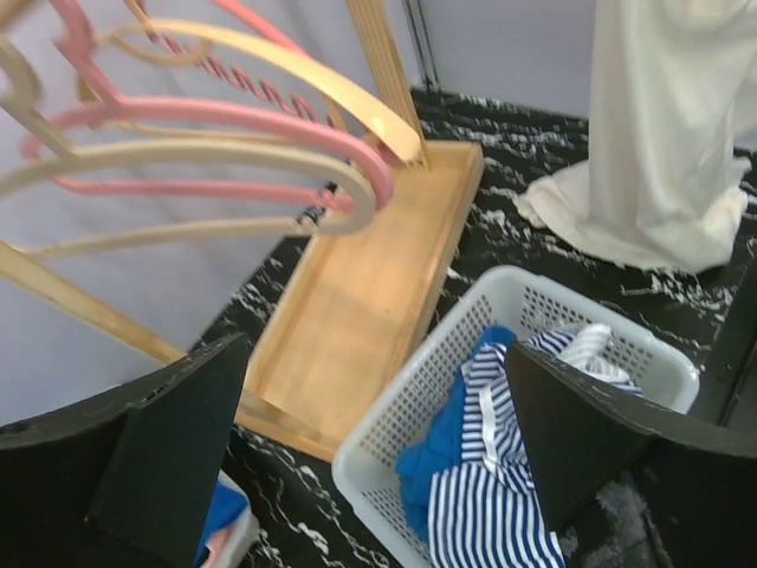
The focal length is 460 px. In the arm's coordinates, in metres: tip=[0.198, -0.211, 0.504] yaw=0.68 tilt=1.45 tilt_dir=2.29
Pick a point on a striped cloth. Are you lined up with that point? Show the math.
Striped cloth: pixel (485, 514)
Spot straight below the gripper: (488, 505)
Error right in the image ~ -0.003 m
Error up in the image ~ -0.007 m
Image right, in the arm's axes = (cos(yaw), sin(yaw)) = (cos(0.68), sin(0.68)) = (0.778, 0.629)
Image up, in the arm's axes = (-sin(yaw), cos(yaw)) = (-0.629, 0.778)
Move = error right * image right + error up * image up = -0.003 * (0.778, 0.629) + (-0.007) * (-0.629, 0.778) = (0.002, -0.007) m
Target = tip + move = (0.198, -0.211) + (0.002, -0.007) = (0.200, -0.218) m
Distance to move = sqrt(0.002**2 + (-0.007)**2) = 0.007 m
Lined up (within 0.02 m)? 0.007 < 0.02, so yes
